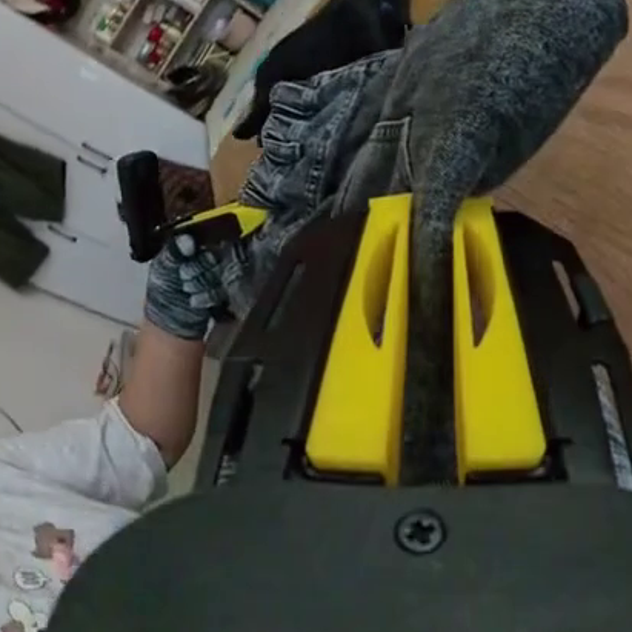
The distance between the lens and the surface at <96, 29> is 7.5 feet.
The distance from the camera to the surface at <523, 386> is 0.2 feet.
The surface at <111, 82> appears at a camera distance of 7.1 feet.
When the surface at <63, 399> and the surface at <126, 296> are compared by camera distance, the farther is the surface at <126, 296>.
The surface at <76, 252> is at a depth of 8.0 feet.
From where the picture was taken, the surface at <143, 51> is about 8.1 feet away.
